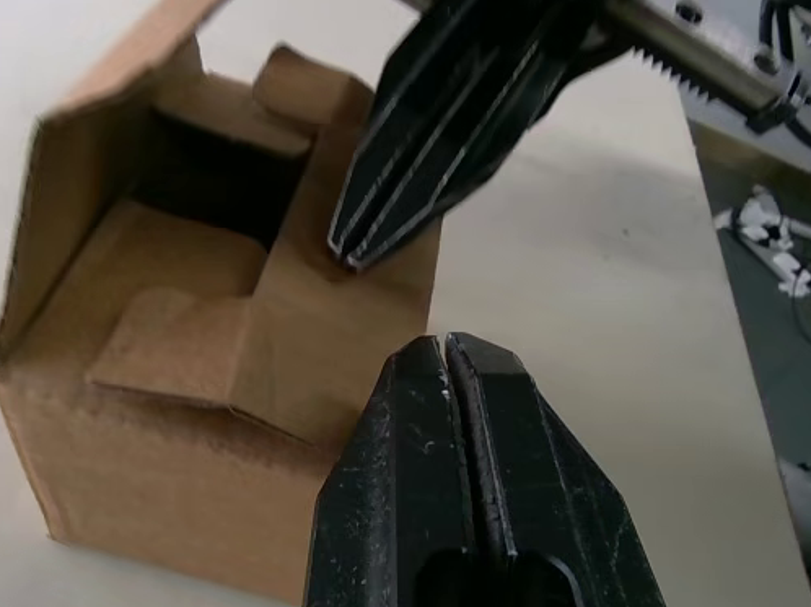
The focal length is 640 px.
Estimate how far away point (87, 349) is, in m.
0.102
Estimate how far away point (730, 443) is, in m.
0.225
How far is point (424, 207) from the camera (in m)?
0.120
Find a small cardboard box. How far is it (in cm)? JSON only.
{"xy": [189, 355], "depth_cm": 9.7}
